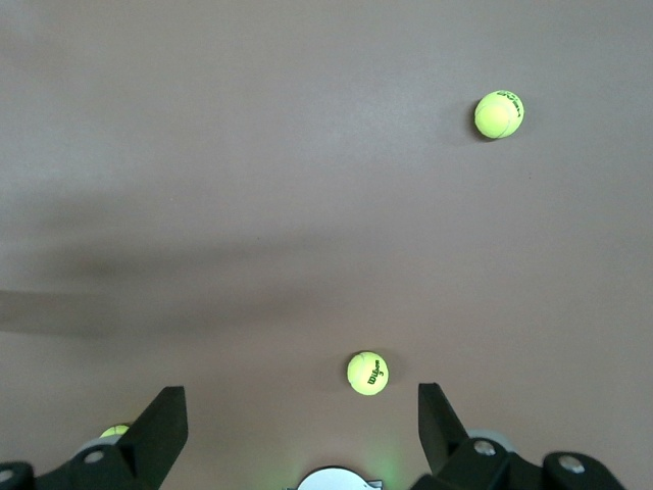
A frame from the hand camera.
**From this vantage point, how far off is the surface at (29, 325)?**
681 mm

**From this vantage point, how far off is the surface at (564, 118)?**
608 mm

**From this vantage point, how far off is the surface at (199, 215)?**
642 mm

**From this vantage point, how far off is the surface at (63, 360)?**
694 mm

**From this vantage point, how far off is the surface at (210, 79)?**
600 mm

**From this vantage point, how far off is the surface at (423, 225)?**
643 mm

